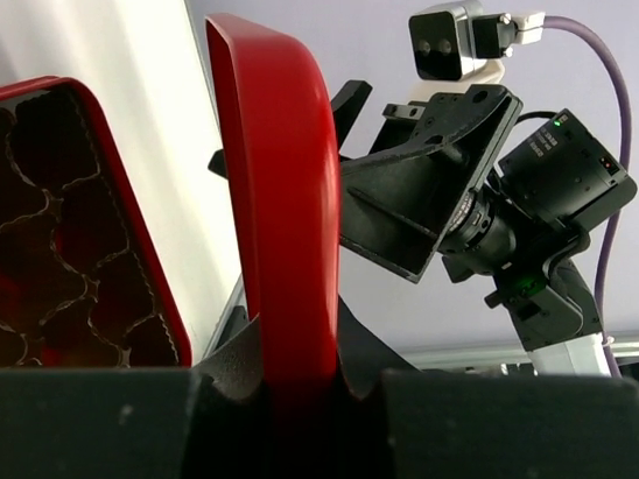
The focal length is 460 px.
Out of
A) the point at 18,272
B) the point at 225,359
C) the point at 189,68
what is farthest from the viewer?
the point at 189,68

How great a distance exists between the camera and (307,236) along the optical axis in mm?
64

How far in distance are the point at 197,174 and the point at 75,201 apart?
0.819 ft

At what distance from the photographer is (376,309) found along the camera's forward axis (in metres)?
0.784

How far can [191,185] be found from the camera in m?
0.456

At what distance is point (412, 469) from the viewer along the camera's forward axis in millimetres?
30

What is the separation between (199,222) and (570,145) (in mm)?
335

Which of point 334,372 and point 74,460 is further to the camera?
point 334,372

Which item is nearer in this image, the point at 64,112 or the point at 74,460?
the point at 74,460

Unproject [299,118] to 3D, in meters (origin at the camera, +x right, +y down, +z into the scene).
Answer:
(-0.003, -0.016, 0.062)

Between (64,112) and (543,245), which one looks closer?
(64,112)

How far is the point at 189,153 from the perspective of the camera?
1.504ft

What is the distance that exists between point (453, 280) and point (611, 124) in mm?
408

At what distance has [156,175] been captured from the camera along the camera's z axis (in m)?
0.387

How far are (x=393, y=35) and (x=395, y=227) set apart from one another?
0.448 m

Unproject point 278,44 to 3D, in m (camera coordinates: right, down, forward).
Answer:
(-0.006, -0.029, 0.069)

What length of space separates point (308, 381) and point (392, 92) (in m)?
0.595

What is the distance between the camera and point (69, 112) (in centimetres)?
21.5

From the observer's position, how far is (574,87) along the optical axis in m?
0.572

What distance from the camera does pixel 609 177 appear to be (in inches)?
10.84

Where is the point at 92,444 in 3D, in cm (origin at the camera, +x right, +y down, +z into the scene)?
(-1.5, 1.4, 3.0)

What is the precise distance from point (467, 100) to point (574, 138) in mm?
96

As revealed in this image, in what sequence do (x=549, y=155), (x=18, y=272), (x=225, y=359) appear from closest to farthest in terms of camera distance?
(x=225, y=359)
(x=18, y=272)
(x=549, y=155)
